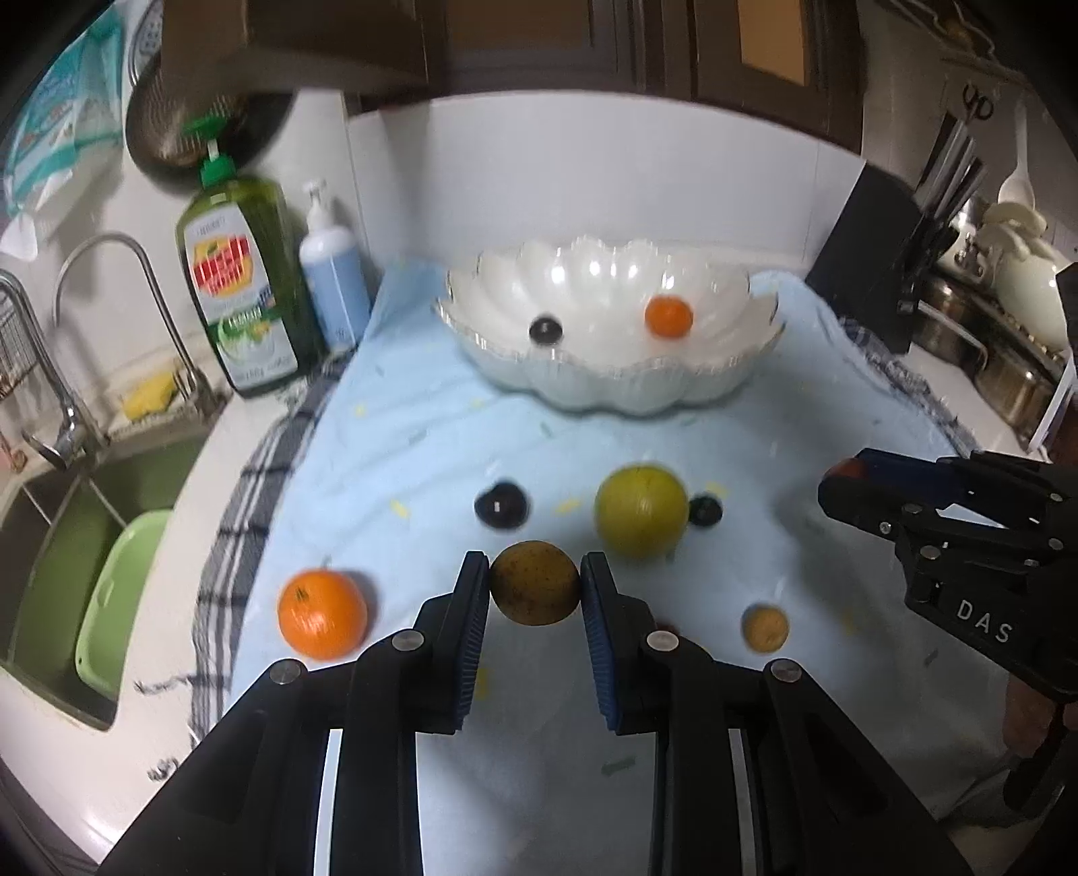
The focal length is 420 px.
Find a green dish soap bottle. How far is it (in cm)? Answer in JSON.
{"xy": [240, 284], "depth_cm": 27.4}
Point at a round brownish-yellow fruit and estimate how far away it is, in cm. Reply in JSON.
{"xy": [536, 583], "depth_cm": 10.8}
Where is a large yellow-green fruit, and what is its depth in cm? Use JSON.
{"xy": [642, 509], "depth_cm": 18.5}
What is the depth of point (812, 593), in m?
0.177
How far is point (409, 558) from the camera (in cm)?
21.3
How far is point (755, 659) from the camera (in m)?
0.158
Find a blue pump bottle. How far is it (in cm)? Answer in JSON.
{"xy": [334, 277], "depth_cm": 33.3}
